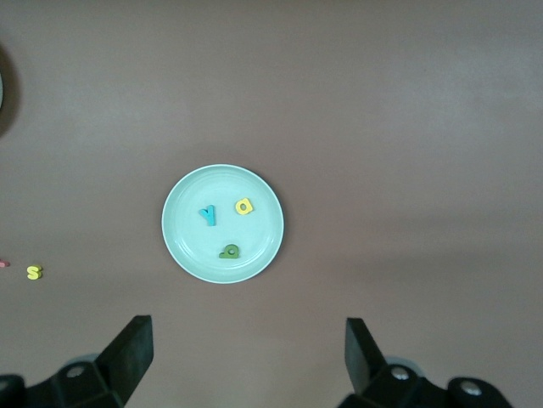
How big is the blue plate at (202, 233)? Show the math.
True size ≈ 19.6 cm
Opposite edges: (180, 181), (265, 266)
Size in the image = √((265 − 180)² + (266 − 181)²) = 120 px
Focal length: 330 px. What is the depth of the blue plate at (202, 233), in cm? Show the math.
Depth = focal length × true size ÷ size in the image = 330 × 19.6 ÷ 120 = 53.9 cm
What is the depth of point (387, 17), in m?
0.502
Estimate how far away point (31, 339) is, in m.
0.602
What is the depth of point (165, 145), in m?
0.540
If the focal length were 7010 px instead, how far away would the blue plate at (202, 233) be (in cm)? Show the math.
Depth = focal length × true size ÷ size in the image = 7010 × 19.6 ÷ 120 = 1145.0 cm
